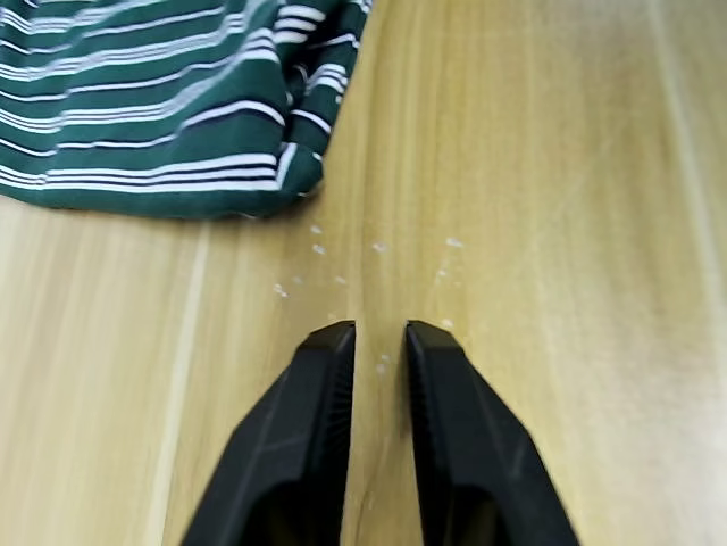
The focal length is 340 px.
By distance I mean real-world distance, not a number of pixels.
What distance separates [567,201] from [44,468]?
0.226m

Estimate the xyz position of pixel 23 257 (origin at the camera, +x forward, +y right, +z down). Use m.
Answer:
(0.181, -0.184, -0.020)

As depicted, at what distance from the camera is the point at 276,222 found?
13.6cm

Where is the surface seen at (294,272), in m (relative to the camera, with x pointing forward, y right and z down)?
(0.125, -0.027, -0.008)

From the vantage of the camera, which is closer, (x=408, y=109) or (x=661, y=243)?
(x=661, y=243)

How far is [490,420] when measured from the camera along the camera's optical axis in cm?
6.2

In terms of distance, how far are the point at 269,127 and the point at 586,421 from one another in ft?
0.464

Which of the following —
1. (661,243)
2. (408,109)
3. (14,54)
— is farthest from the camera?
(14,54)

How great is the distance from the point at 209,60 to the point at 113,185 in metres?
0.076

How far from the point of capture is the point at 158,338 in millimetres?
141

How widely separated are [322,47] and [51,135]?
0.171 meters

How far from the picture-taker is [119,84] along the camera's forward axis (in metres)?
0.184

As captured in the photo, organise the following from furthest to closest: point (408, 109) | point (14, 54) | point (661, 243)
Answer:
point (14, 54) → point (408, 109) → point (661, 243)

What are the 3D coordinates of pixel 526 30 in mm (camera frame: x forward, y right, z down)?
(128, 59, -99)

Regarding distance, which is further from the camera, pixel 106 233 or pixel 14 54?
pixel 14 54

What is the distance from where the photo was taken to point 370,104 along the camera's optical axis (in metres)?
0.137

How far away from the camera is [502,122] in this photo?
12.1 cm

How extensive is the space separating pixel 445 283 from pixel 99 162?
18.4cm

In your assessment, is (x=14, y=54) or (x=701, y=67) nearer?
(x=701, y=67)

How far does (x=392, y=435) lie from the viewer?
100 mm

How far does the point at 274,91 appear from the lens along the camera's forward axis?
0.438 feet

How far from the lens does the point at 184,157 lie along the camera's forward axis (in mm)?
147
